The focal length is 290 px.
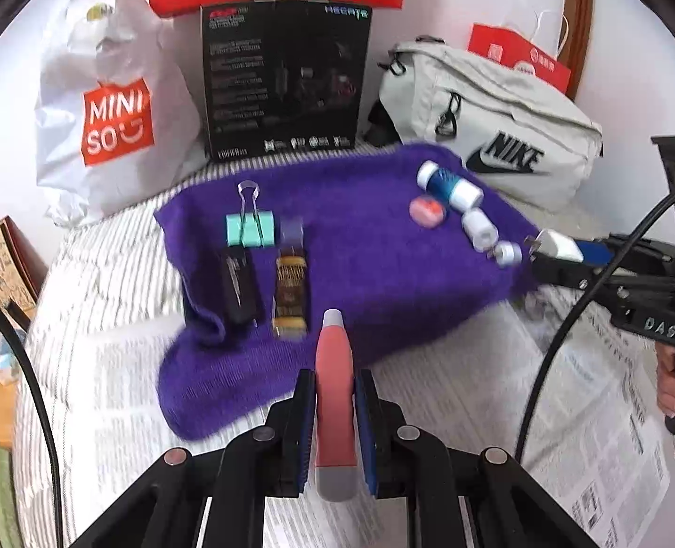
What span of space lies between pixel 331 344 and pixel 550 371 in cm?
19.3

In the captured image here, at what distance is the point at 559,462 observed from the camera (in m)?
0.124

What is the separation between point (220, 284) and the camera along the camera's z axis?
0.200 m

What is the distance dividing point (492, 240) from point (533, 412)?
0.167 metres

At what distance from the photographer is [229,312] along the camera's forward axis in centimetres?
18.3

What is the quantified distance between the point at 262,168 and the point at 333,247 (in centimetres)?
11.8

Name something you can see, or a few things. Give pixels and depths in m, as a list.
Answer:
- purple towel [377, 259]: 0.243 m
- pink pen [333, 390]: 0.110 m

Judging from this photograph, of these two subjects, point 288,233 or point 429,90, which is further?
point 429,90

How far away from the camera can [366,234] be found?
0.265m

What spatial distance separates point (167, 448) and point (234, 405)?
54 millimetres

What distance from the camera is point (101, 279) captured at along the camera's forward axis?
212 millimetres

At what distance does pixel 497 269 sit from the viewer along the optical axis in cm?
24.8

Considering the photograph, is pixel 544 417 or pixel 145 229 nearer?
pixel 544 417

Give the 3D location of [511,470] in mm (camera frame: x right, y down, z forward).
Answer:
(47, 50, 53)

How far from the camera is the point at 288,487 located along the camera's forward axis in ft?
0.193

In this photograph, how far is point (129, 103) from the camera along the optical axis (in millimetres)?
191

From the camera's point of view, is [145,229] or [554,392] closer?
[554,392]

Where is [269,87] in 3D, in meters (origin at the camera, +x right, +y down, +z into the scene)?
(-0.085, -0.241, 0.308)
